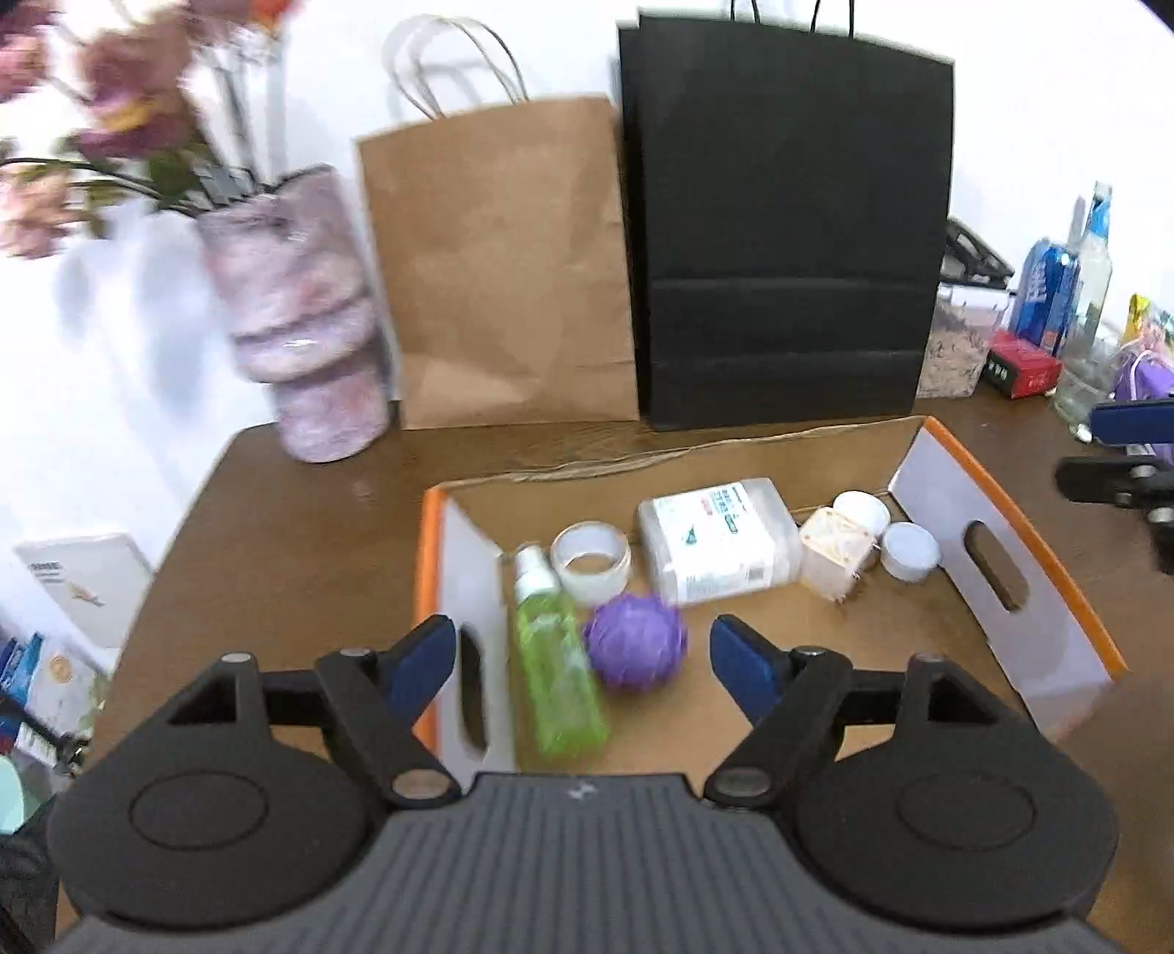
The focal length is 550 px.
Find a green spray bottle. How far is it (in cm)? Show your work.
Pixel: (558, 660)
Edges: (518, 660), (582, 642)
Span in the image = sqrt((582 - 518)^2 + (660 - 642)^2) = 66 px
Real span: about 3.4 cm
Distance from the camera = focal length * real span / span in the image = 550 * 3.4 / 66 = 28.3 cm
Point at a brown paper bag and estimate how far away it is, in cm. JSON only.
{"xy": [499, 264], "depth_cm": 39.5}
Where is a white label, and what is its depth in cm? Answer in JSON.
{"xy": [716, 547], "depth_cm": 28.9}
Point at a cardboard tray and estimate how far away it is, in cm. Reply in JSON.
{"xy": [1029, 586], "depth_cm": 23.3}
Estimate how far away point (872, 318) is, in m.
0.39
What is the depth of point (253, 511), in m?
0.41
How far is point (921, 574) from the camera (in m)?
0.30
